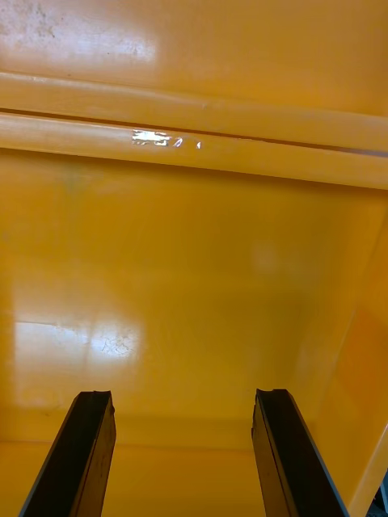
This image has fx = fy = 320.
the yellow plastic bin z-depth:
21.7 cm.
